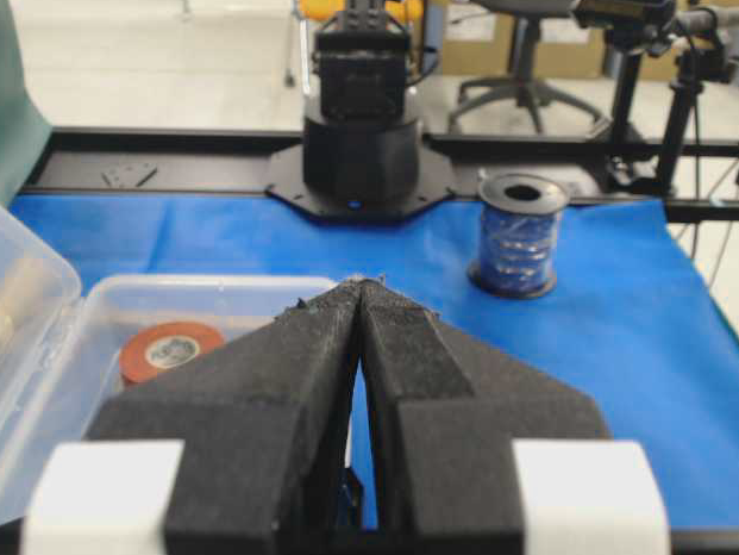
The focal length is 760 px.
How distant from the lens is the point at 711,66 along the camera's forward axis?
775 mm

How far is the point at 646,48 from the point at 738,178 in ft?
0.741

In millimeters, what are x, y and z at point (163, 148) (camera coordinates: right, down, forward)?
(-237, -149, 867)

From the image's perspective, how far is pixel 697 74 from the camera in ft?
2.556

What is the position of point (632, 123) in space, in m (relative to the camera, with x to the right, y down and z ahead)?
(0.320, -0.188, 0.926)

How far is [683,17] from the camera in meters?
0.726

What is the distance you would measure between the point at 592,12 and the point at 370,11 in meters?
0.206

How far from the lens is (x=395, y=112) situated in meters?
0.717

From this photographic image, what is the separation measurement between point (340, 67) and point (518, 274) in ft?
0.799

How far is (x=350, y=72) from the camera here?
2.240ft

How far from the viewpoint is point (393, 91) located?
703 mm

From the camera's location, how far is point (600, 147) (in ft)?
2.974

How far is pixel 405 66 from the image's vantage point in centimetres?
68.9

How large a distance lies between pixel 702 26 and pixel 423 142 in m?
0.310

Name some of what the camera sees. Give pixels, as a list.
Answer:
- toolbox [57, 337]
